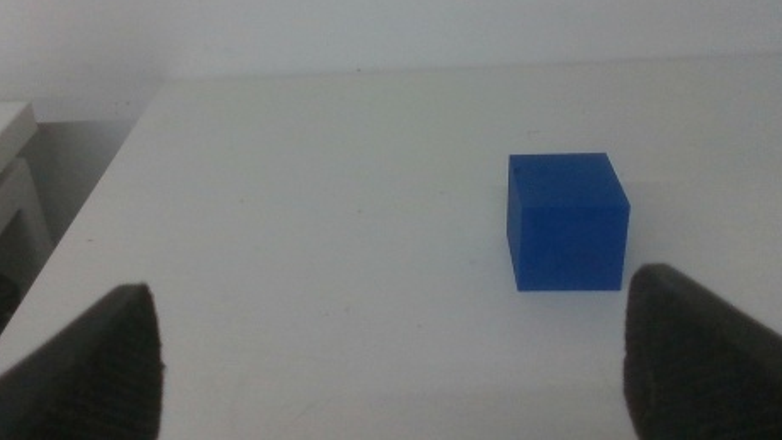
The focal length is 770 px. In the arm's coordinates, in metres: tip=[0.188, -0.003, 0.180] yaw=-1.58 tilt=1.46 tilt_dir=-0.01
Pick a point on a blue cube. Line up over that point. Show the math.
Blue cube: at (566, 221)
Where the gripper would land: below the image
Offset right in the image ≈ 0.083 m
Offset up in the image ≈ 0.215 m
Image right, in the arm's axes = (cos(yaw), sin(yaw)) = (cos(-1.58), sin(-1.58)) = (-0.009, -1.000)
Image up, in the arm's axes = (-sin(yaw), cos(yaw)) = (1.000, -0.009)
Move = offset right · image right + offset up · image up = 0.083 · (-0.009, -1.000) + 0.215 · (1.000, -0.009) = (0.214, -0.085) m
Goal = tip + move = (0.188, -0.003) + (0.214, -0.085) = (0.402, -0.088) m
Distance to move = √(0.214² + (-0.085)²) = 0.230 m
Lined up before the move (within 0.02 m)? 0.230 ≥ 0.02, so no
